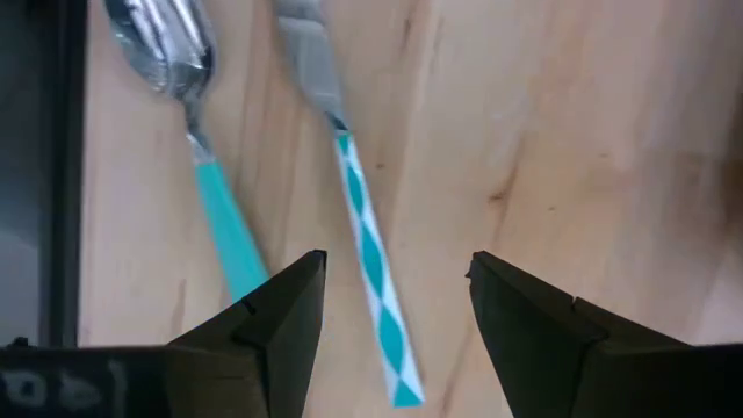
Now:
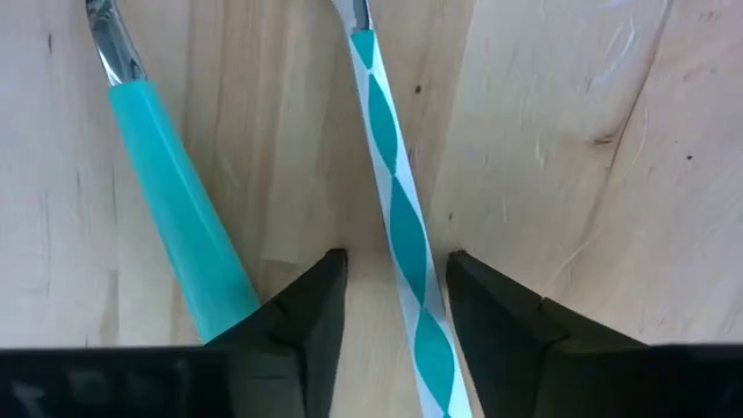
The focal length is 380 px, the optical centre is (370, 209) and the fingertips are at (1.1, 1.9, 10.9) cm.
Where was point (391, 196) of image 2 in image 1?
[360, 232]
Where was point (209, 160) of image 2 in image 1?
[250, 206]
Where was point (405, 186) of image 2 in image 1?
[369, 227]
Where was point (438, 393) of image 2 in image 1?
[393, 361]
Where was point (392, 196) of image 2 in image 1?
[361, 232]
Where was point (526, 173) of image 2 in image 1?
[450, 217]
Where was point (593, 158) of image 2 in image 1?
[492, 208]
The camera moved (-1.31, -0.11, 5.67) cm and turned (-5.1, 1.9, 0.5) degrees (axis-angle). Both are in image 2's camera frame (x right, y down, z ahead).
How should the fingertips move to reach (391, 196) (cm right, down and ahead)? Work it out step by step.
In image 1: (360, 232)
Lens distortion: small
With the camera's turn undone = (360, 232) rotated by (5.1, -1.9, -0.5) degrees = (347, 198)
Parallax in x = 347 - 391 = -44 px
Pixels from centre = 347 - 370 = -23 px
Depth = (focal length * move right - pixels from centre * move ahead) / parallax = (380 * (-1.31) - (-23) * 5.67) / (-44) = (-497.8 - (-130.41)) / (-44) = -367.39 / (-44) = 8.3 cm
Right of the camera = (x - centre x) * depth / focal length = (391 - 370) * 8.3 / 380 = 0.5 cm
Down from the camera = (y - centre y) * depth / focal length = (196 - 209) * 8.3 / 380 = -0.3 cm
From the fingertips = (right, down, depth) - fingertips = (0.5, -0.3, 8.3) - (1.1, 1.9, 10.9) = (-0.6, -2.2, -2.6) cm
Is that point where the fingertips would close? no
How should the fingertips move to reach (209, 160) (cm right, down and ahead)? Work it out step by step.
In image 1: (250, 206)
Lens distortion: small
With the camera's turn undone = (250, 206) rotated by (5.1, -1.9, -0.5) degrees = (235, 173)
Parallax in x = 235 - 209 = 26 px
Pixels from centre = 235 - 370 = -135 px
Depth = (focal length * move right - pixels from centre * move ahead) / parallax = (380 * (-1.31) - (-135) * 5.67) / 26 = (-497.8 - (-765.45)) / 26 = 267.65 / 26 = 10.3 cm
Right of the camera = (x - centre x) * depth / focal length = (209 - 370) * 10.3 / 380 = -4.4 cm
Down from the camera = (y - centre y) * depth / focal length = (160 - 209) * 10.3 / 380 = -1.3 cm
From the fingertips = (right, down, depth) - fingertips = (-4.4, -1.3, 10.3) - (1.1, 1.9, 10.9) = (-5.5, -3.2, -0.6) cm
Is that point where the fingertips would close? no
